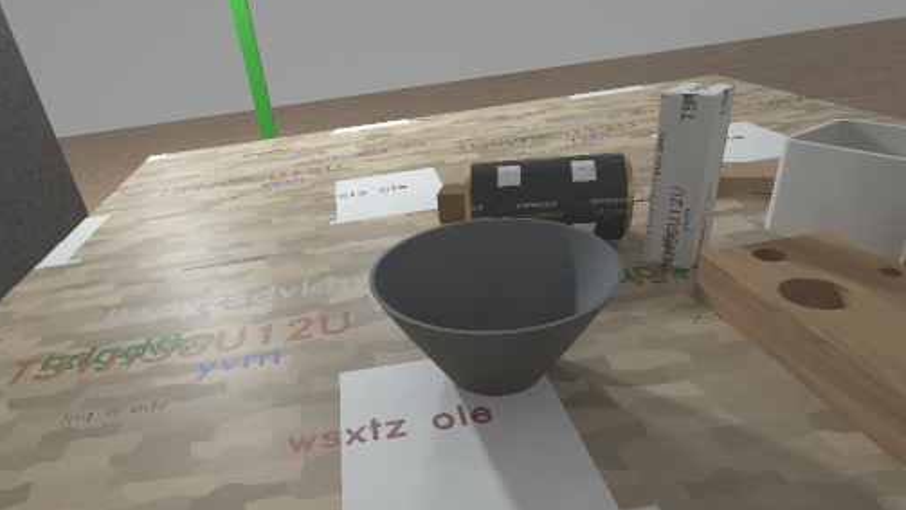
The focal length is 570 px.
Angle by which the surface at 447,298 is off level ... 59°
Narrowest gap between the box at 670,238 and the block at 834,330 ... 0.031m
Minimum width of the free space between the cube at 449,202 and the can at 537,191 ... 0.009m
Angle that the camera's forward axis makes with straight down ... 65°
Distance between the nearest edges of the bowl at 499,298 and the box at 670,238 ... 0.102m
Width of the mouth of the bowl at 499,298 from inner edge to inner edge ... 0.125m
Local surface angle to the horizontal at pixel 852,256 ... 0°
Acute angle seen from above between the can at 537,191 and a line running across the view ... 4°
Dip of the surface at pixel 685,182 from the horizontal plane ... 90°
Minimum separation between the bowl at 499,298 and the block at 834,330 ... 0.085m
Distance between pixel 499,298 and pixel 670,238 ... 0.142m
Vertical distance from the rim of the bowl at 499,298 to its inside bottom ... 0.058m
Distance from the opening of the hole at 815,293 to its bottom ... 0.014m
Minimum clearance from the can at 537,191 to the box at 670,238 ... 0.015m
